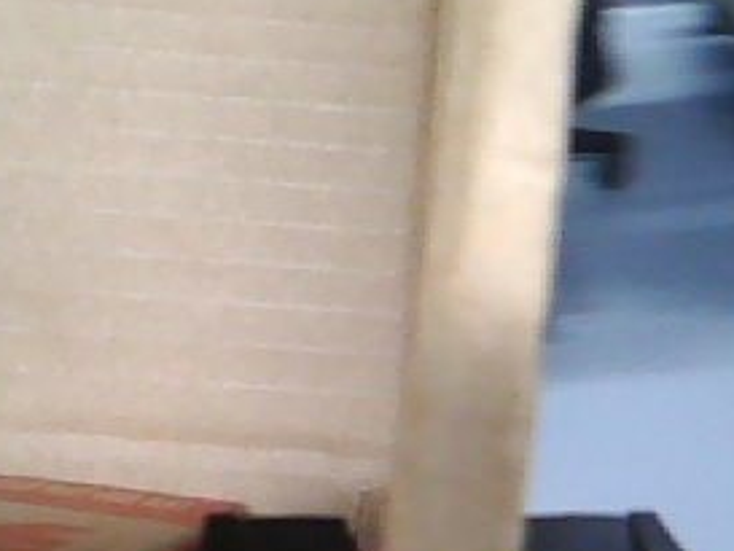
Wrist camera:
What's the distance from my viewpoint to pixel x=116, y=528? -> 21.8 centimeters
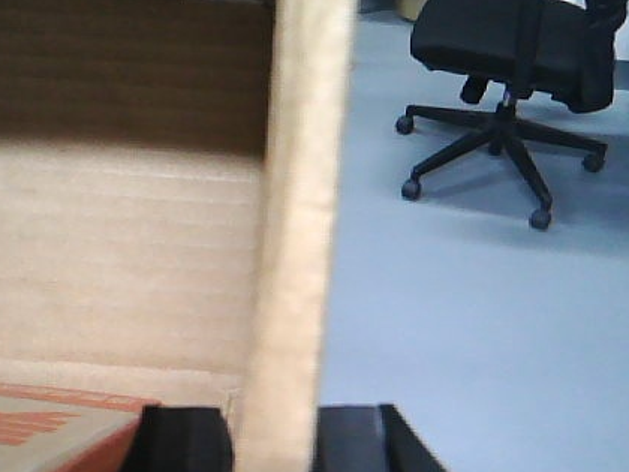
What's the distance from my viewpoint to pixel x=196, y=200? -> 27.0 centimeters
